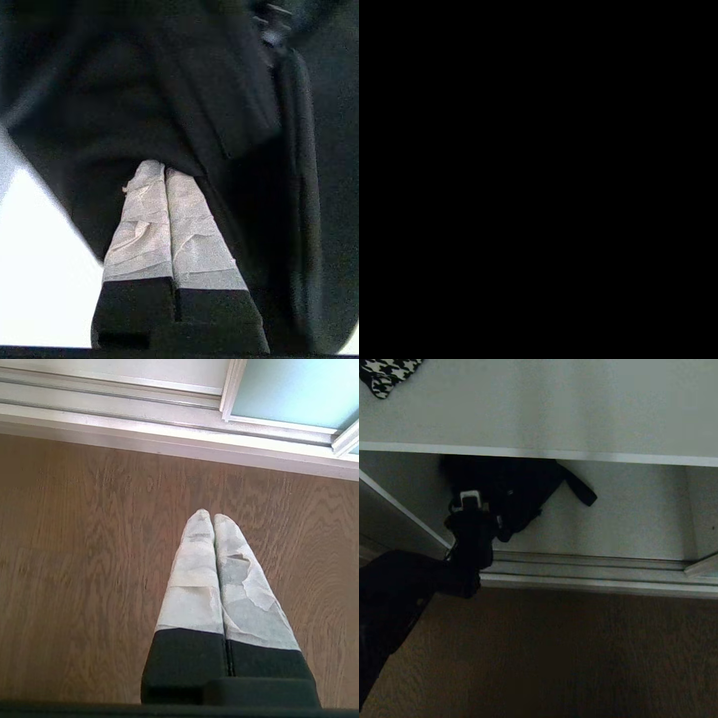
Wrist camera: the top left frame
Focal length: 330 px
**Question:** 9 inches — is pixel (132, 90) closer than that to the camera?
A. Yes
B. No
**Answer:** A.

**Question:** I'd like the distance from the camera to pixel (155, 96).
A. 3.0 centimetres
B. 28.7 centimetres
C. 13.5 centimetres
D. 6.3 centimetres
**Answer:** C.

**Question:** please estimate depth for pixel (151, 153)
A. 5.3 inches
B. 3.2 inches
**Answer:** A.

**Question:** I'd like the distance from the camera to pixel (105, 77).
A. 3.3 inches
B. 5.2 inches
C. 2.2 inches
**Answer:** B.

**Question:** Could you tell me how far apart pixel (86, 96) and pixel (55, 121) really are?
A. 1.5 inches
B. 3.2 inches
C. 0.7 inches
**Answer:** C.

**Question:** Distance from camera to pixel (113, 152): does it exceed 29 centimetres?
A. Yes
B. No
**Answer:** B.

